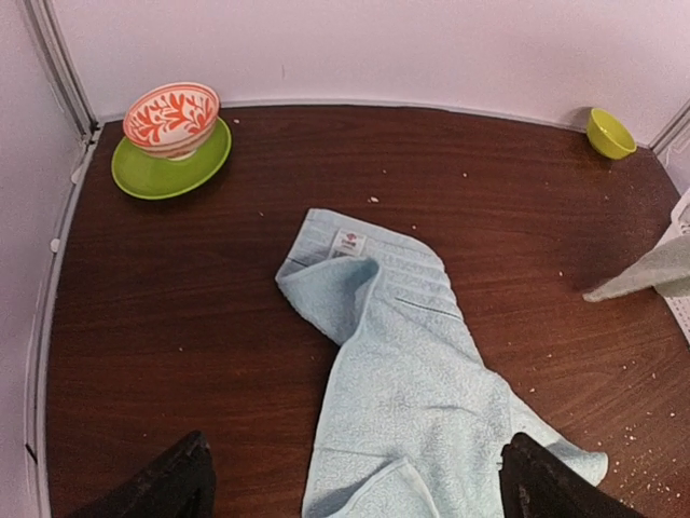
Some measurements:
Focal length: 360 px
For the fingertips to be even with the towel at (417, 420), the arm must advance 15 cm.
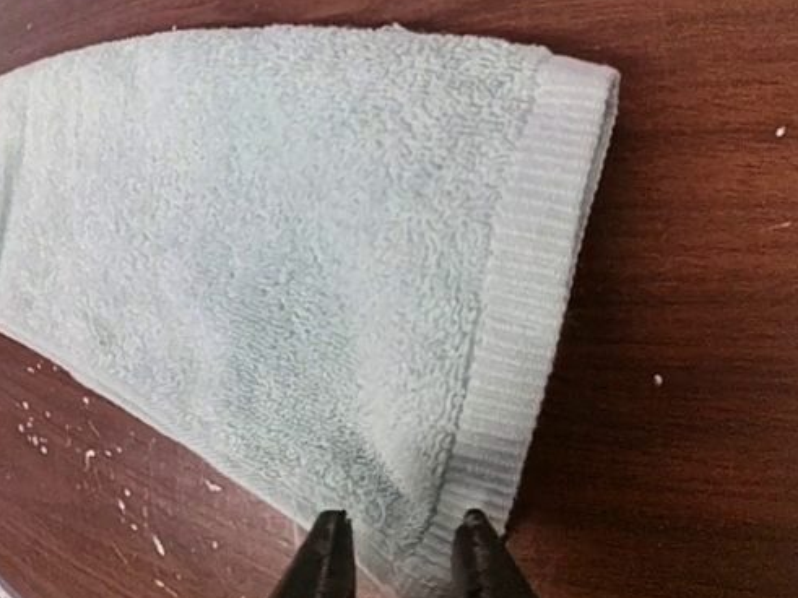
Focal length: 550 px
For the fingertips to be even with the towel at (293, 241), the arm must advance 6 cm.
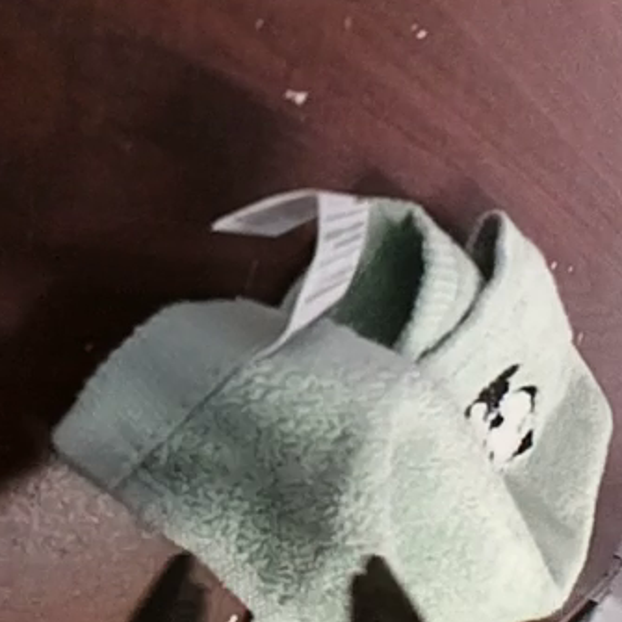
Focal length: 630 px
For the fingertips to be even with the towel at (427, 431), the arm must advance 3 cm.
